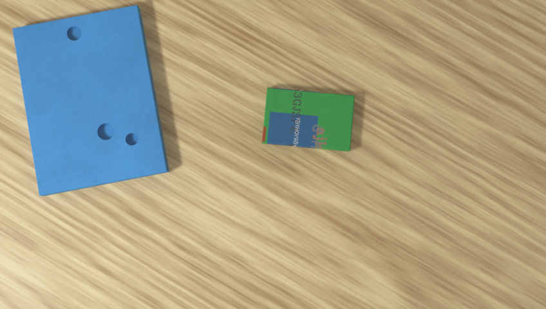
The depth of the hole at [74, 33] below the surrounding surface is 0.005 m.
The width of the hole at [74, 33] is 0.013 m.
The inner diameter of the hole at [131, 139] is 0.011 m.
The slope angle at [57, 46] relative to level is 0 degrees.
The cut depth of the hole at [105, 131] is 0.006 m.
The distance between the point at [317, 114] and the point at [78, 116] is 0.207 m.
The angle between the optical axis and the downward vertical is 5 degrees.
